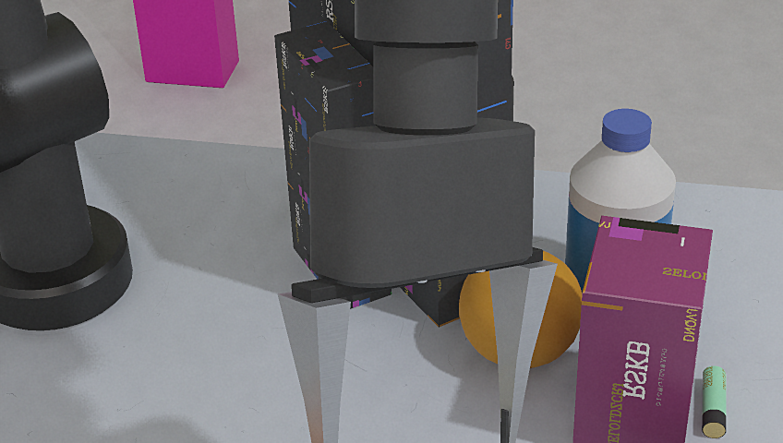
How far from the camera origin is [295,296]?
0.611 metres

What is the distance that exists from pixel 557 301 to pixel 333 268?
28.5 cm

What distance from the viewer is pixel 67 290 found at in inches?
36.67

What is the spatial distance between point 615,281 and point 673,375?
0.210ft

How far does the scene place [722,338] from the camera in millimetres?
922

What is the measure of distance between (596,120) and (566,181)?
173.0cm

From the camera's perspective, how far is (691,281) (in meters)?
0.775

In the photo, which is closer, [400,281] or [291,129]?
[400,281]

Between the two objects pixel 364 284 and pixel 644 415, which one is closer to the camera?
pixel 364 284

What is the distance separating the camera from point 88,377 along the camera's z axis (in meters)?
0.910

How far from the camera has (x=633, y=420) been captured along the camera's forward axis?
0.816 metres

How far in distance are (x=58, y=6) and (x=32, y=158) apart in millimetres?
2438

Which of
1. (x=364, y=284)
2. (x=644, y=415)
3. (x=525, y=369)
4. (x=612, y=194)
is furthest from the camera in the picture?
(x=612, y=194)

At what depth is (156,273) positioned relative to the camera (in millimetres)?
995

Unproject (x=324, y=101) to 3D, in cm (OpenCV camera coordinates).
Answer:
(-4.1, -7.3, 86.1)

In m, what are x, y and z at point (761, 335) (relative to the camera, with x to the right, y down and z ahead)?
(0.241, 0.074, 0.923)

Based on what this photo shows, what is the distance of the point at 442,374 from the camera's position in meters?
0.902
